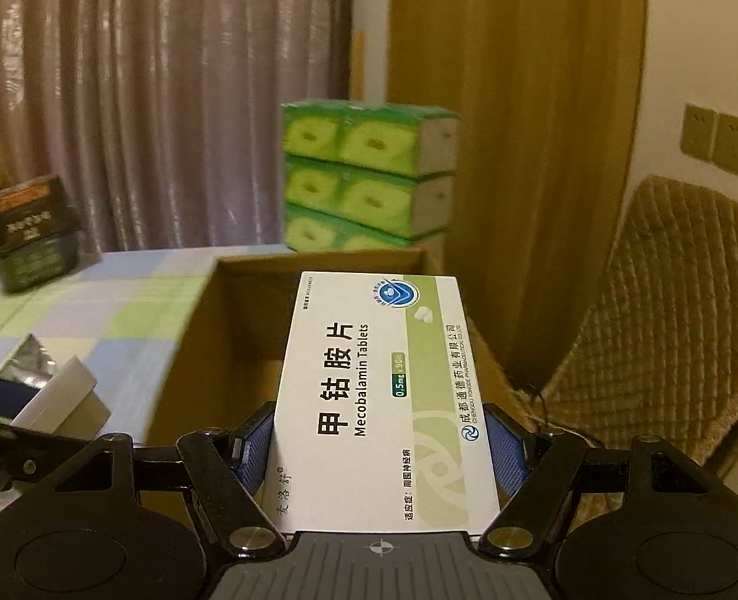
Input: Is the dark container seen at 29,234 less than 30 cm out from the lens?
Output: No
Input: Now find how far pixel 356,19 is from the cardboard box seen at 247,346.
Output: About 115.7 cm
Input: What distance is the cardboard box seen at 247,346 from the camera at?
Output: About 47.8 cm
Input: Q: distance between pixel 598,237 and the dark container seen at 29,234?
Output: About 109.8 cm
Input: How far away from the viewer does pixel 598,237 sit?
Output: About 84.6 cm
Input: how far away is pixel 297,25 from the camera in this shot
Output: About 128.1 cm
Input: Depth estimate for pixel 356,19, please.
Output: About 117.1 cm
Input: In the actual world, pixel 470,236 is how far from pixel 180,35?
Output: About 126.3 cm
